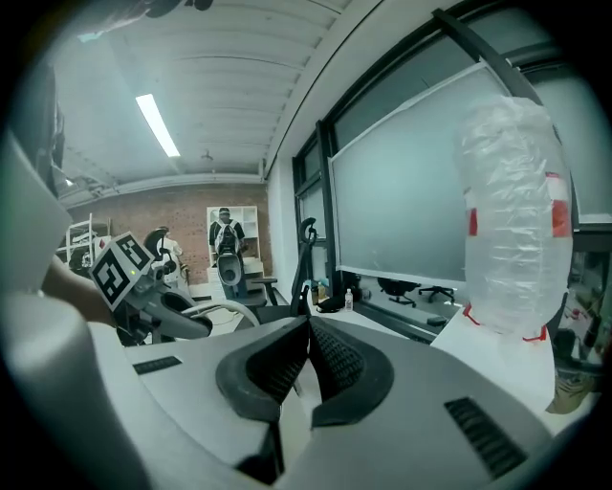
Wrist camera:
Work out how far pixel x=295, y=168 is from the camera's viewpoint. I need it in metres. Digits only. 2.39
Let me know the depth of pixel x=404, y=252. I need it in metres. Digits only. 0.90
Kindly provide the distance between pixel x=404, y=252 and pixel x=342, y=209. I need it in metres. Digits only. 0.77
